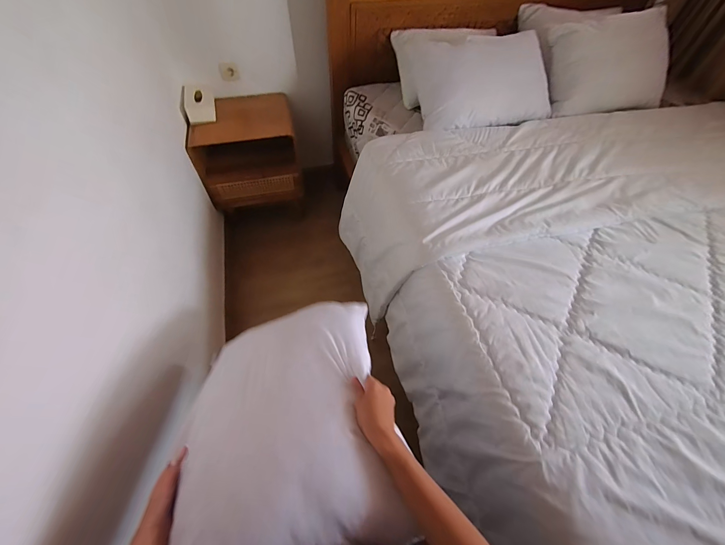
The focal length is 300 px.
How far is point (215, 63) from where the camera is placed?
155.2cm

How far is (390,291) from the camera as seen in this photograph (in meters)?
1.118

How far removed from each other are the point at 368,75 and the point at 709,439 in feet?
6.144

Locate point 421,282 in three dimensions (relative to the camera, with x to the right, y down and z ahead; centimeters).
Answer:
(19.0, 3.1, 97.5)

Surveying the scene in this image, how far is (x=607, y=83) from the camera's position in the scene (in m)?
1.435

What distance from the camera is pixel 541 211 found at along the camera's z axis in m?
1.034

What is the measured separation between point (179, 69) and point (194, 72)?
7.0 centimetres

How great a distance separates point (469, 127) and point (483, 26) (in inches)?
28.29

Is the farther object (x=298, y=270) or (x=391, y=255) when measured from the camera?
(x=298, y=270)

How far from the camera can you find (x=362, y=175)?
1.343m

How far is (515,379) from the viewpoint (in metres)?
0.739

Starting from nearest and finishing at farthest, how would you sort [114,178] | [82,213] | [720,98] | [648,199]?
[82,213], [114,178], [648,199], [720,98]

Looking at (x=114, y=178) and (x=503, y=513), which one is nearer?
(x=503, y=513)

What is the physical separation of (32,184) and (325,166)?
5.609ft

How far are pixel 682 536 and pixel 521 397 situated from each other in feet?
1.076

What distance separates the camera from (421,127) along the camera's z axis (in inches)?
53.95

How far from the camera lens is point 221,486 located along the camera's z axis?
42.7 centimetres

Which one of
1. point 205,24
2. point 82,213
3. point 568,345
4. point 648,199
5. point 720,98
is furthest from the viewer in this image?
point 720,98

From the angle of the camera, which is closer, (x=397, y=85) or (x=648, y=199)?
(x=648, y=199)

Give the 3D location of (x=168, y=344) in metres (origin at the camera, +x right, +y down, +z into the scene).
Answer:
(-0.604, 0.222, 0.946)

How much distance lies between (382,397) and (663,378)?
2.522 feet

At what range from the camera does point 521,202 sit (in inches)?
41.93

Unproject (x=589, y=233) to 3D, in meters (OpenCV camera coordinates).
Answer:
(0.781, -0.133, 1.046)
